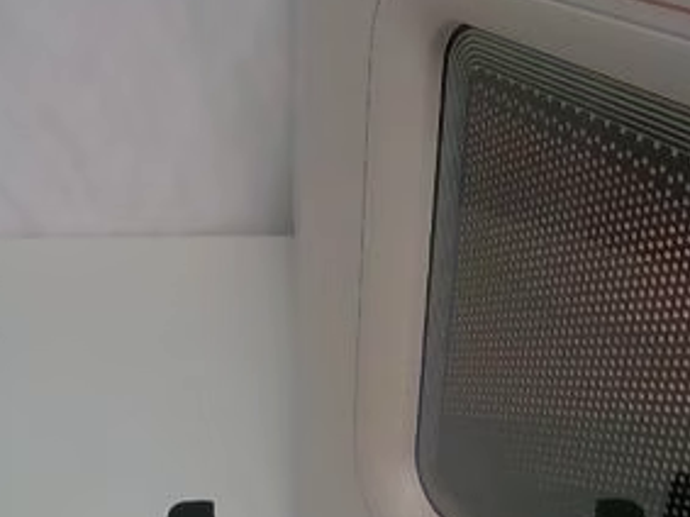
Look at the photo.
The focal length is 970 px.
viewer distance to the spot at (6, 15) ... 512 millimetres
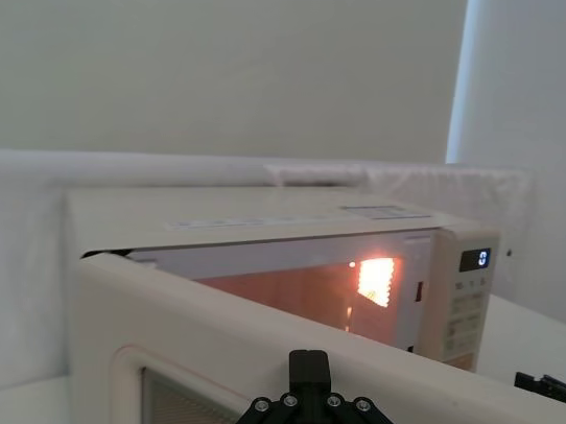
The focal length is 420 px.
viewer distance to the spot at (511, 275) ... 1041 millimetres
